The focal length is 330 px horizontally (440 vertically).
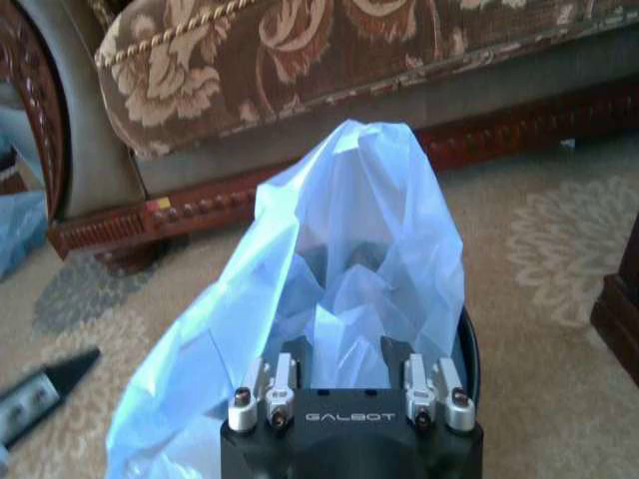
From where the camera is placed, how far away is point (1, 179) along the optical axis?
1.075 m

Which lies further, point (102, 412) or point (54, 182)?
point (54, 182)

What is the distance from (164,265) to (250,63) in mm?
508

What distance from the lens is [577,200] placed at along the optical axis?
0.728 metres

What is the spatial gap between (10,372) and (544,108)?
1292 millimetres

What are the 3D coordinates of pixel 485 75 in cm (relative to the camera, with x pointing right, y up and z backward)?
(34.6, 27.0, -68.3)

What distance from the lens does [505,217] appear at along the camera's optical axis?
73.9 centimetres

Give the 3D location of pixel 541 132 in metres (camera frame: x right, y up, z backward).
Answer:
(0.504, 0.195, -0.740)

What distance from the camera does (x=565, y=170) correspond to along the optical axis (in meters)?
0.808

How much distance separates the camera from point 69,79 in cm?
64.8

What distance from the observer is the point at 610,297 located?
0.490 meters

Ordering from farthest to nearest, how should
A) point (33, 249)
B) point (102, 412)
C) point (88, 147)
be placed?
1. point (33, 249)
2. point (88, 147)
3. point (102, 412)

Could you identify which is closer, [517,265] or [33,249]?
[517,265]

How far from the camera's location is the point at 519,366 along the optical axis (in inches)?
20.00

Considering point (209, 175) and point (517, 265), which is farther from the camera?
point (209, 175)

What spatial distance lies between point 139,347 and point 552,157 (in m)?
1.075

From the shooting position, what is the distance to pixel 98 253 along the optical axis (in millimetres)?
848

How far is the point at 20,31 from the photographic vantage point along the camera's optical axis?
606 millimetres

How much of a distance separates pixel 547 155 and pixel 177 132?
0.917 meters

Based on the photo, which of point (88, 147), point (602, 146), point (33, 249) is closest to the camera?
point (88, 147)

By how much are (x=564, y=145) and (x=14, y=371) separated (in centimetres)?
143.1

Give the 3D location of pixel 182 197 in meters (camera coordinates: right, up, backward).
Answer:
(-0.334, 0.086, -0.770)

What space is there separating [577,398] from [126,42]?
85.3 cm
